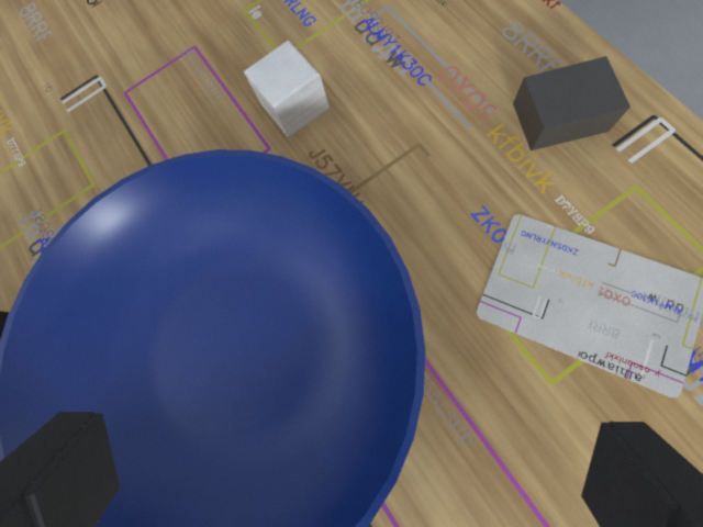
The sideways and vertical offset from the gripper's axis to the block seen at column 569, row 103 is 0.098 m to the right and 0.074 m up.
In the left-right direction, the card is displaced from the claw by 0.107 m to the right.
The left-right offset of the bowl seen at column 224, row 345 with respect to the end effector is 0.061 m to the left.
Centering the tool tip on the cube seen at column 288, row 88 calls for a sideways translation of 0.032 m to the left.
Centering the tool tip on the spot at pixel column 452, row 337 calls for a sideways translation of 0.045 m to the right.
